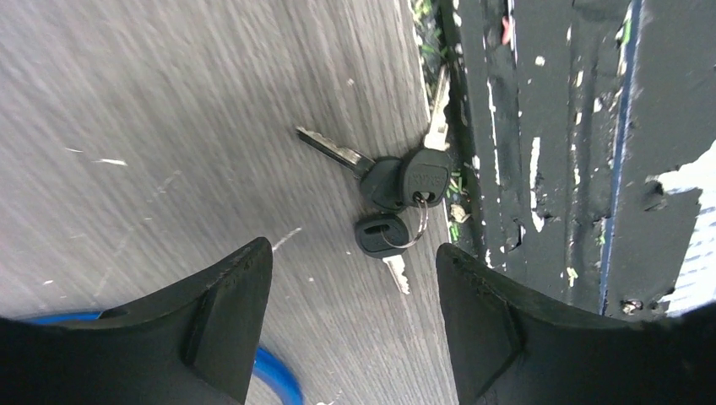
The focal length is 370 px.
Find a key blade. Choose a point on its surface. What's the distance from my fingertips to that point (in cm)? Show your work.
Where the fingertips would meet: pixel (351, 248), depth ~ 14.9 cm
Key blade: pixel (341, 153), depth ~ 13.8 cm
Forward = object depth - fingertip depth = 13.8 - 14.9 = -1.1 cm
Right of the fingertips ~ -0.4 cm
Down from the fingertips ~ -3.7 cm
Total distance = sqrt(forward**2 + right**2 + down**2) = sqrt((-1.1)**2 + (-0.4)**2 + (-3.7)**2) = 3.9 cm
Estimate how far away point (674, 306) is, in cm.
21.1
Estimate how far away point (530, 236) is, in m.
0.17
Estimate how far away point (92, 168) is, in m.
0.13
